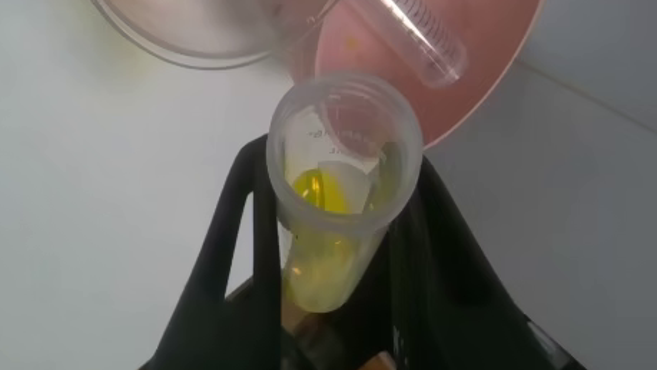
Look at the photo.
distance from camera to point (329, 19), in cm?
Approx. 26.5 cm.
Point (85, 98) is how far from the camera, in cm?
Approx. 21.0 cm.
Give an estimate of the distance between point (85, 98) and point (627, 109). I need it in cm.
Approx. 37.8 cm.
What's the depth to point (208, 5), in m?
Approx. 0.220 m.
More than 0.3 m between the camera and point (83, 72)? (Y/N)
N.
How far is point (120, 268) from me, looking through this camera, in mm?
Approx. 290 mm.
